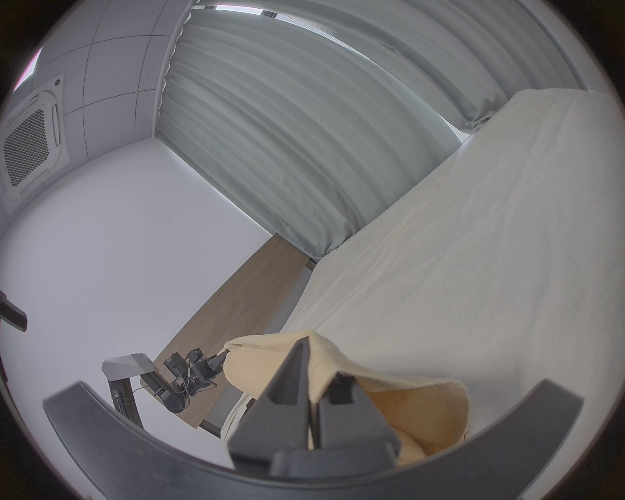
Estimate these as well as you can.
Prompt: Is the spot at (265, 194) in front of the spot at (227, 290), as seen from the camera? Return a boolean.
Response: False

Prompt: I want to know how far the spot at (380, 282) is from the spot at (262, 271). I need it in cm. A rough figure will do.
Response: It's about 93 centimetres.

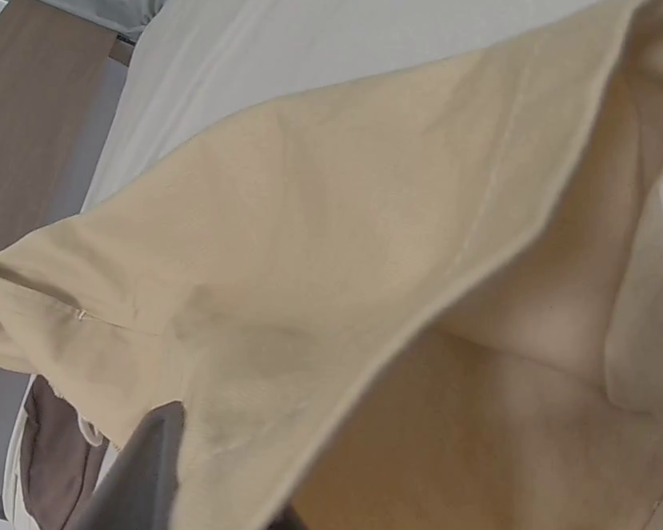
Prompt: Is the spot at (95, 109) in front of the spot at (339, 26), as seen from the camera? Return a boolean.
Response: False

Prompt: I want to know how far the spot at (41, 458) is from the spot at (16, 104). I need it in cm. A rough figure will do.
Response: It's about 94 centimetres.

